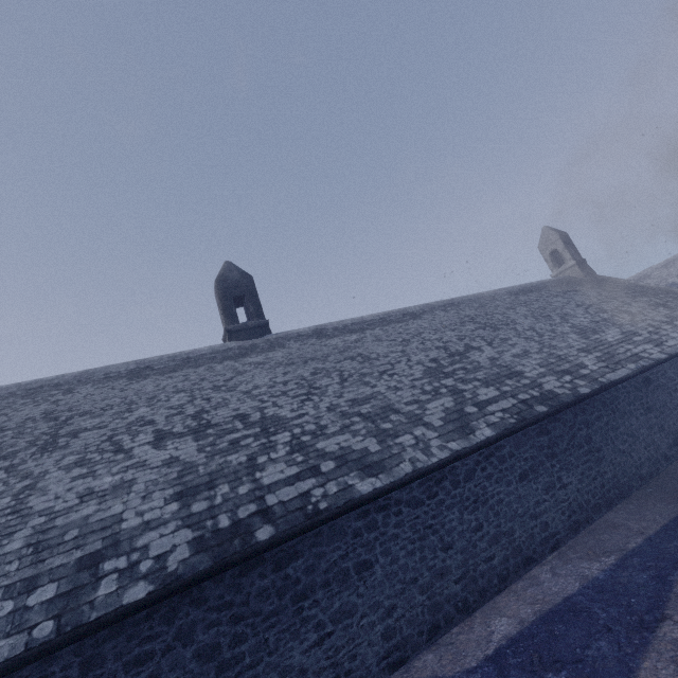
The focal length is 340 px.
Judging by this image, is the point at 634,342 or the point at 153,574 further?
the point at 634,342

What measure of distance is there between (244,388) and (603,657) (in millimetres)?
9607

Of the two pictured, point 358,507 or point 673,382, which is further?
point 673,382

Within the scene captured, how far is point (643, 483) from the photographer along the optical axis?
32.2 ft

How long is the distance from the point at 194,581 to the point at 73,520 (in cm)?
288

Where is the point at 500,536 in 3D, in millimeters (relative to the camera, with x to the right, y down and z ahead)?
(3673, 4492, 7707)

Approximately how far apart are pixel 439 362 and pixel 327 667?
8.84m

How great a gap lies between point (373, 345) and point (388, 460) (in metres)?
6.60

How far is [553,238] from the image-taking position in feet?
79.0

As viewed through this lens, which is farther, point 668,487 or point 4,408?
point 4,408

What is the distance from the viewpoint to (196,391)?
1074cm

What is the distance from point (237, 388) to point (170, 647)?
6.56m

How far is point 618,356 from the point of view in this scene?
1239 centimetres

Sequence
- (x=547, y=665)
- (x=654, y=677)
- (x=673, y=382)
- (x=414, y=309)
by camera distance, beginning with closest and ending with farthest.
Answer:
(x=654, y=677) → (x=547, y=665) → (x=673, y=382) → (x=414, y=309)

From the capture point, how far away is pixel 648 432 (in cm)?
1072

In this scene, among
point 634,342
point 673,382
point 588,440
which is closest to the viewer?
point 588,440

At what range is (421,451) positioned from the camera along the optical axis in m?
7.98

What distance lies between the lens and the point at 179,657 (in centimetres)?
518

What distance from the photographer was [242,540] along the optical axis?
598 cm

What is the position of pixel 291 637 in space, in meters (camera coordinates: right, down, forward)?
(-0.80, 5.05, 5.74)

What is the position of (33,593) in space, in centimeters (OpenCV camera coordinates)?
(-472, 394, 524)

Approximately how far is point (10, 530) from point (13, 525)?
3.4 inches

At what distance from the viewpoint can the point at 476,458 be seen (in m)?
8.26
